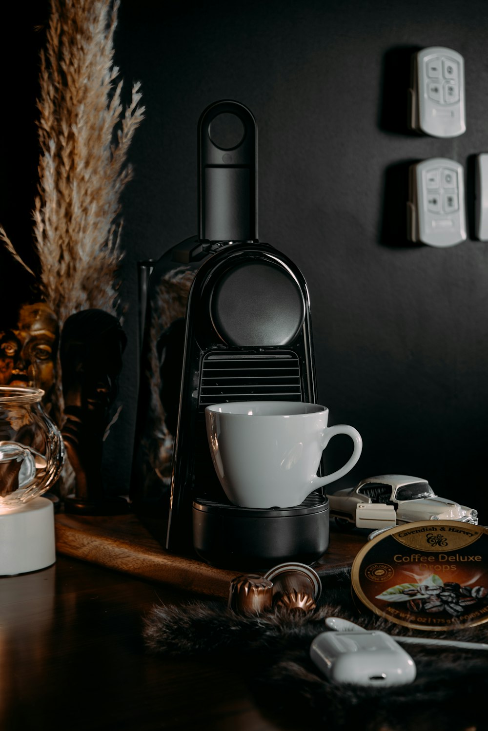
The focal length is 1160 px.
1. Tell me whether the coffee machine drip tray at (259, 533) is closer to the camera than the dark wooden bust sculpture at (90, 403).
yes
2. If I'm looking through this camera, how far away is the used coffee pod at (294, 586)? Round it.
approx. 66 cm
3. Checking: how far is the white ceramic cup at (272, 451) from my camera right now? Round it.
approx. 68 cm
